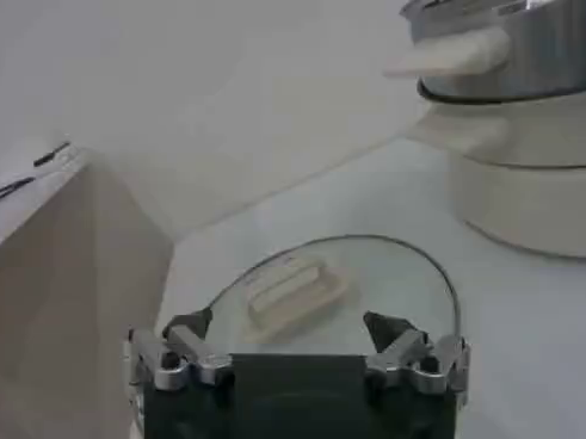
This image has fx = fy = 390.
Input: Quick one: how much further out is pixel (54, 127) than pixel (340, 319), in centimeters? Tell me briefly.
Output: Pixel (54, 127) is 20 centimetres farther back.
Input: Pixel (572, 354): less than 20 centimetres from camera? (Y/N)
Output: N
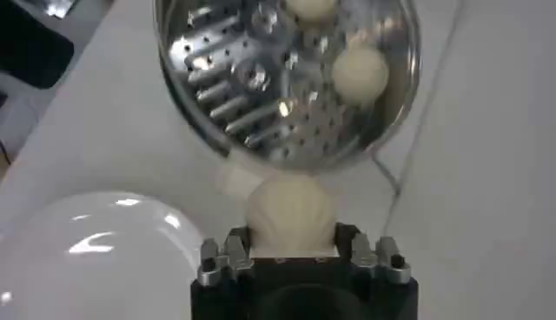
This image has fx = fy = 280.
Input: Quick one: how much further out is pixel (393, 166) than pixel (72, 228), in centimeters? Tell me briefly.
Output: Pixel (393, 166) is 18 centimetres farther back.
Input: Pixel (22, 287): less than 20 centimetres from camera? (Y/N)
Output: N
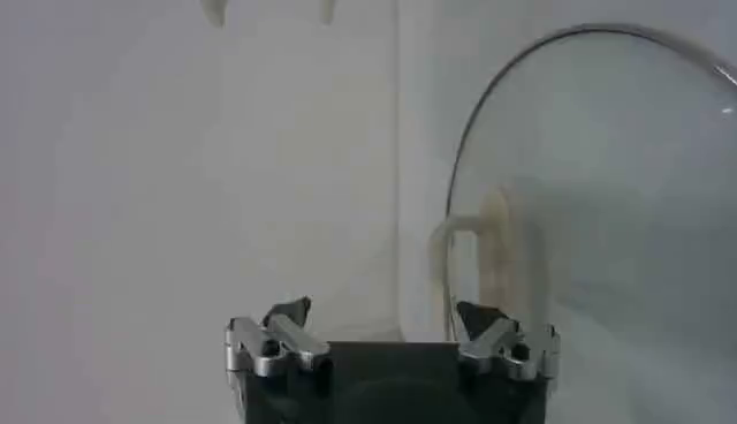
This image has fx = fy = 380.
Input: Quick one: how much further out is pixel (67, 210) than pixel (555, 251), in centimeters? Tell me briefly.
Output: Pixel (67, 210) is 27 centimetres farther back.
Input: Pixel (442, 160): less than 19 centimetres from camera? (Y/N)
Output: N
